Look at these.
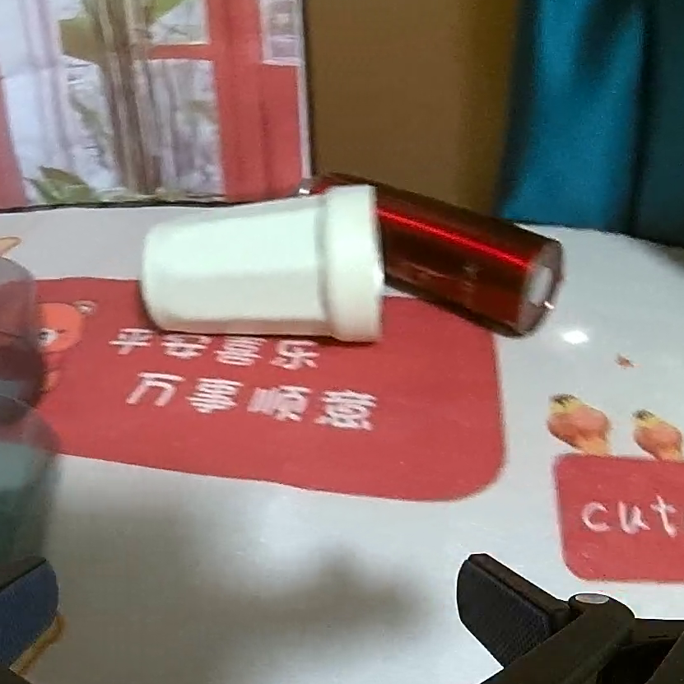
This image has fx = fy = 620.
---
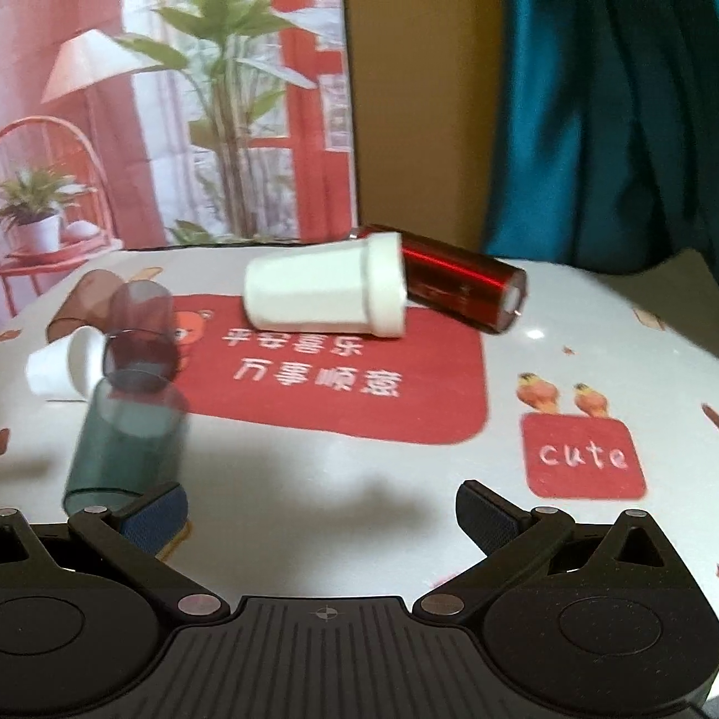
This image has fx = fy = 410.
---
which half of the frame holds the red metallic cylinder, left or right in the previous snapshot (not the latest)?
right
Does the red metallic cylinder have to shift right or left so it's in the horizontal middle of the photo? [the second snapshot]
left
